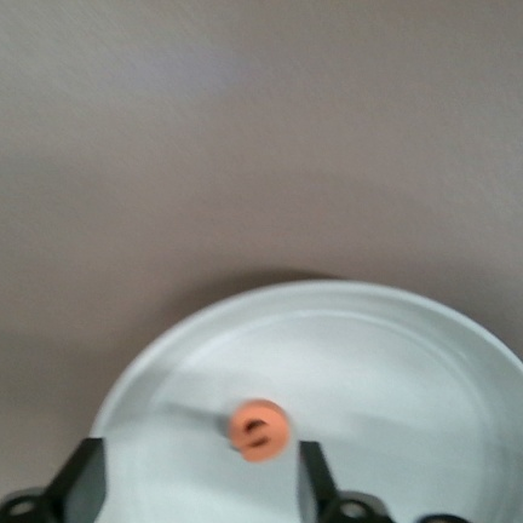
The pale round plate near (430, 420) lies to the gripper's right.
